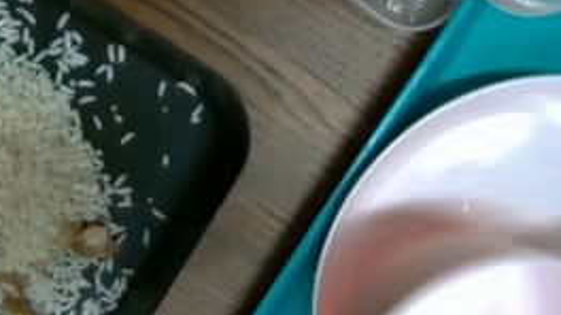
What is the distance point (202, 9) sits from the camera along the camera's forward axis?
10.90 inches

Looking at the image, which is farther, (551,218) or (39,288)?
(551,218)

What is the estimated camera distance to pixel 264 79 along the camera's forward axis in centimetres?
28.4

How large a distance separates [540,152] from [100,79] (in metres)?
0.181

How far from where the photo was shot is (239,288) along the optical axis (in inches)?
11.57

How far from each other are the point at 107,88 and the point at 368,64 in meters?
0.105

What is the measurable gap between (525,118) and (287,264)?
0.368 ft

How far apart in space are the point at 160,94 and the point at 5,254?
0.088 meters

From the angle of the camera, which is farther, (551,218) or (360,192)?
(551,218)

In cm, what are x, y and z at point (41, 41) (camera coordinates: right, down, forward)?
(-9.2, -4.4, 26.7)

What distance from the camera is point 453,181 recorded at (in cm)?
28.9

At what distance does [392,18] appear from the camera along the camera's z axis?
0.920 feet

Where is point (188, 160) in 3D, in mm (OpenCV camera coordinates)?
(-38, 2, 281)

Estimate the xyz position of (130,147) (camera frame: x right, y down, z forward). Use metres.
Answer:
(-0.060, -0.003, 0.277)

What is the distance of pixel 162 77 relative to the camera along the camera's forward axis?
276 mm

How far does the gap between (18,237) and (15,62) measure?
0.067 m

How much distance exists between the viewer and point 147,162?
10.97 inches

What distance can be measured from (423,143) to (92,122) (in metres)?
0.131

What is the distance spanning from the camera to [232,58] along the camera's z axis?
281 mm

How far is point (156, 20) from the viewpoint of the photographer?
27.5cm
